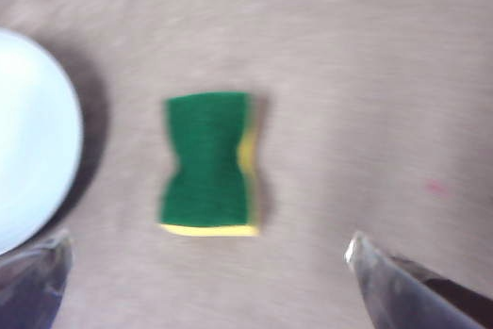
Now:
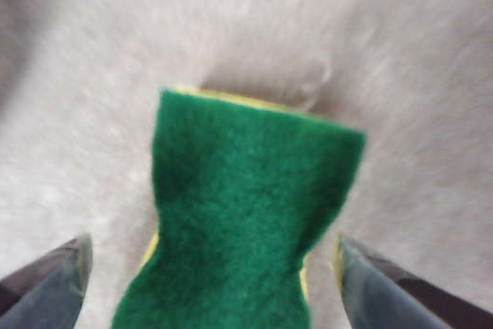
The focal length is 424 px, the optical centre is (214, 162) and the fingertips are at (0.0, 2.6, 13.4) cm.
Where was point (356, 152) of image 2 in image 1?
[244, 101]
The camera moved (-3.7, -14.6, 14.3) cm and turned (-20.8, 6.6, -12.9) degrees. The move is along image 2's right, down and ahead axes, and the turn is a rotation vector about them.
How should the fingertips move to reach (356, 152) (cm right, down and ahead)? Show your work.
Same point in image 1: (244, 101)
Lens distortion: small
Without the rotation = (244, 101) rotated by (20.8, -6.6, 12.9) degrees = (229, -67)
Disparity in y = -67 − 152 = -219 px
Pixels from centre = -67 − 162 = -229 px
Depth = (focal length × move down − pixels from centre × move ahead) ÷ disparity = (424 × (-14.6) − (-229) × 14.3) ÷ (-219) = (-6190.4 − (-3274.7)) ÷ (-219) = -2915.7 ÷ (-219) = 13.3 cm
Right of the camera = (x − centre x) × depth ÷ focal length = (356 − 214) × 13.3 ÷ 424 = 4.5 cm
Down from the camera = (y − centre y) × depth ÷ focal length = (152 − 162) × 13.3 ÷ 424 = -0.3 cm
From the fingertips = (right, down, depth) − fingertips = (4.5, -0.3, 13.3) − (0.0, 2.6, 13.4) = (4.5, -2.9, -0.1) cm
Between the fingers? no
